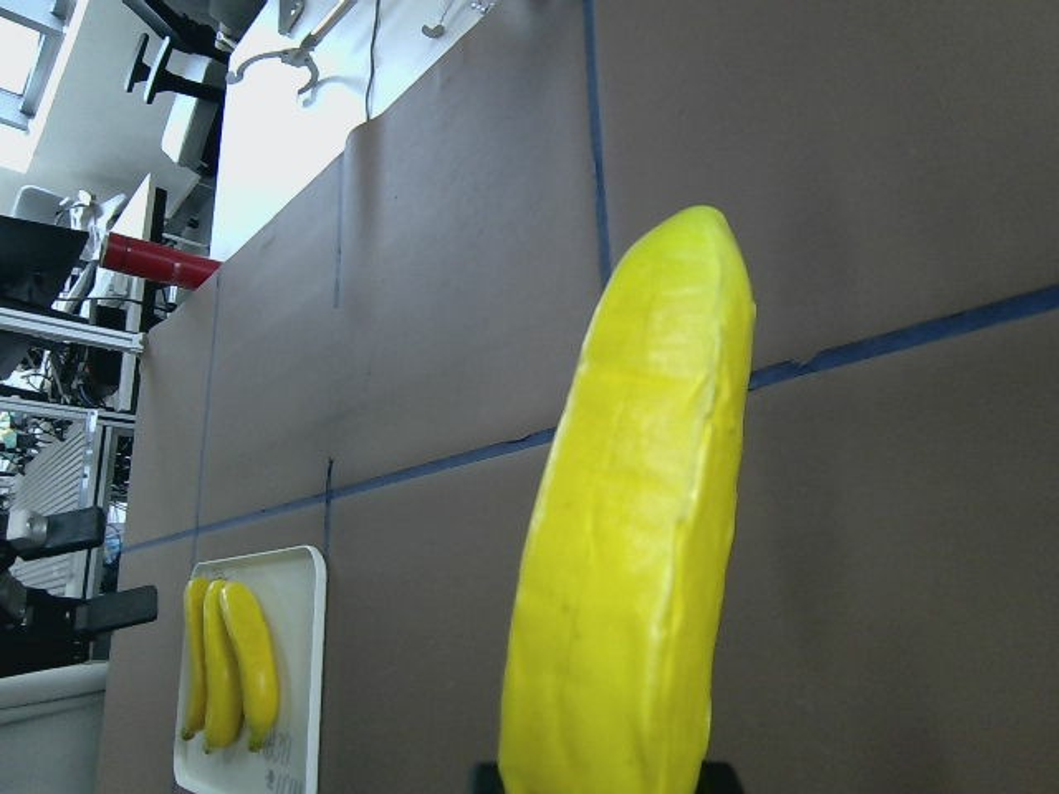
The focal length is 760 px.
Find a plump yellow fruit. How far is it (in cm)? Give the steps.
Location: (616, 619)
Edges: (540, 492), (734, 515)
Apparent span = √((734 − 540)² + (515 − 492)²) = 195 px
Real span ≈ 3.1 cm
Depth = focal length × real span / apparent span = 760 × 3.1 / 195 = 12.1 cm
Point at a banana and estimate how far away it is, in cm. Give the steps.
Location: (196, 588)
Edges: (194, 735), (196, 578)
Apparent span = √((196 − 194)² + (735 − 578)²) = 157 px
Real span ≈ 18.2 cm
Depth = focal length × real span / apparent span = 760 × 18.2 / 157 = 88.1 cm
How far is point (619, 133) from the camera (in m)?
0.527
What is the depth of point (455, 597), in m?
0.584
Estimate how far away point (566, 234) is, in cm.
55.3
